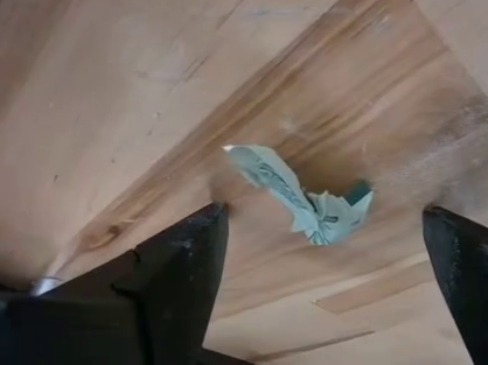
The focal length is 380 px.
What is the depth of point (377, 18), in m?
0.064
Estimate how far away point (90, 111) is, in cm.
8.4
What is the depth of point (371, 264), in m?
0.124
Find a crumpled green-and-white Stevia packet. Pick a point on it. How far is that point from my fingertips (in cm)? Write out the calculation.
Where the fingertips would meet: at (334, 224), depth ≈ 11.0 cm
Crumpled green-and-white Stevia packet: at (302, 195), depth ≈ 9.9 cm
Forward = object depth - fingertip depth = 9.9 - 11.0 = -1.1 cm
Right of the fingertips ≈ -0.9 cm
Down from the fingertips ≈ -0.9 cm
Distance = √(forward² + right² + down²) = √((-1.1)² + (-0.9)² + (-0.9)²) = 1.7 cm
